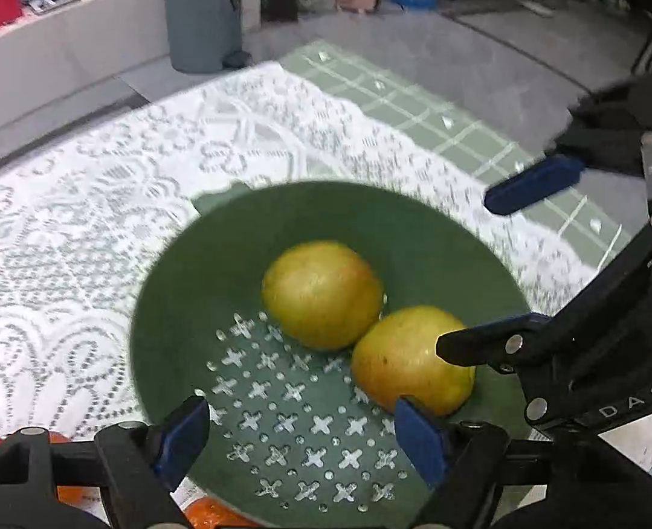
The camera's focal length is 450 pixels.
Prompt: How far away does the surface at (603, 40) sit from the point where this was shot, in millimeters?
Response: Maybe 2423 millimeters.

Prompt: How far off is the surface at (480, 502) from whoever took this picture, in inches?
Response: Estimated at 2.7 inches.

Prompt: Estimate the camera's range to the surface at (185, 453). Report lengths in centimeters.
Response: About 10.8 centimeters from the camera.

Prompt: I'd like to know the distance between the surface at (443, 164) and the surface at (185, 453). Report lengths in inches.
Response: ~14.6 inches

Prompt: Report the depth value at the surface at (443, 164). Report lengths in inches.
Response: Roughly 16.4 inches.

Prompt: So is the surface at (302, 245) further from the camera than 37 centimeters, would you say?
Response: No

